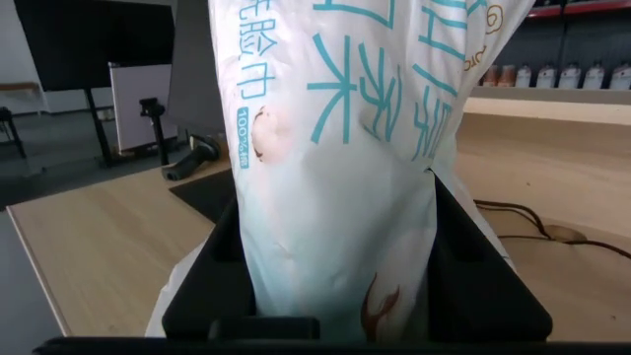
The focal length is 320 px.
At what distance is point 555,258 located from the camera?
1.134 ft

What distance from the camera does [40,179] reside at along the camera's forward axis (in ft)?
8.756

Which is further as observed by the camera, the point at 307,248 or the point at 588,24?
the point at 588,24

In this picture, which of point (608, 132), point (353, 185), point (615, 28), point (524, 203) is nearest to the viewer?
point (353, 185)

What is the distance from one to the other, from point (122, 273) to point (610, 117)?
1.695 ft

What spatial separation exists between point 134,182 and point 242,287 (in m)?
0.652

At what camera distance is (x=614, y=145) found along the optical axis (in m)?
0.351

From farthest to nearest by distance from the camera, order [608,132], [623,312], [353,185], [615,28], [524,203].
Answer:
[615,28] → [524,203] → [608,132] → [623,312] → [353,185]

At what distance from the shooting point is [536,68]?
166.4cm

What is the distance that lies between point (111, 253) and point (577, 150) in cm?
58.1

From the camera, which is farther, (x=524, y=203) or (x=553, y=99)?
(x=524, y=203)

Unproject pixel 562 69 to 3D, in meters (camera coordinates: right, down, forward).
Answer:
(1.252, -0.538, 1.586)

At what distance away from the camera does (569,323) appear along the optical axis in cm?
26.9

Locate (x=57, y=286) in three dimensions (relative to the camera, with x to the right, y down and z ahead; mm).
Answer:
(-275, 118, 348)

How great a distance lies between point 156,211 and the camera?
51.3 centimetres

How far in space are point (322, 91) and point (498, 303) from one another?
59 mm

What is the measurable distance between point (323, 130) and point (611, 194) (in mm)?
459

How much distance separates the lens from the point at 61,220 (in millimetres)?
499

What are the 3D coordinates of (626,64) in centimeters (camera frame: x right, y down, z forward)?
(131.9, -47.2, 133.5)

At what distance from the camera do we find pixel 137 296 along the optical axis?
329 millimetres

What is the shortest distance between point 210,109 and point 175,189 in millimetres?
176

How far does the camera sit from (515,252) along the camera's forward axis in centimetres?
36.3

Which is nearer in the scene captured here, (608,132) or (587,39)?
(608,132)
